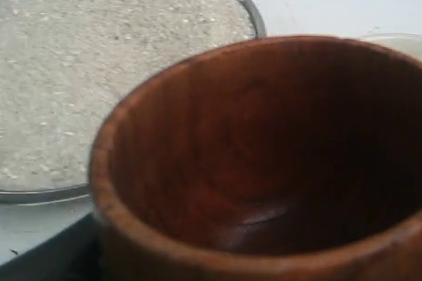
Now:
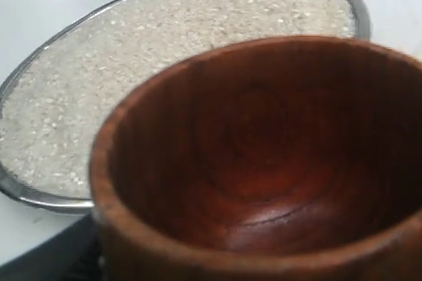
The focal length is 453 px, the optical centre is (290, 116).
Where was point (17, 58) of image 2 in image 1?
out of view
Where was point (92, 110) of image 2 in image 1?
[10, 105]
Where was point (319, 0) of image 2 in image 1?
[221, 6]
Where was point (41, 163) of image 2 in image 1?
out of view
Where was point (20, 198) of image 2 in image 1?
out of view
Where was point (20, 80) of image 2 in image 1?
out of view
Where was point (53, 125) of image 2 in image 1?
out of view
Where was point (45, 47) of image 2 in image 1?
out of view
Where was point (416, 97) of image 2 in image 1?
on the gripper
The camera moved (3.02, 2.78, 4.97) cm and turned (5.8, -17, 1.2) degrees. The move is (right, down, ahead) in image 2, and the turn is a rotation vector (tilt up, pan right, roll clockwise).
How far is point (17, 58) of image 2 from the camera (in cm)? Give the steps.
Match in image 1: out of view, so can't triangulate
Depth by eye ≈ 40.2 cm
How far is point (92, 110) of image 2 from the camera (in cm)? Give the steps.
Match in image 1: (10, 105)
Lens distortion: too large to triangulate
Depth by eye ≈ 24.5 cm
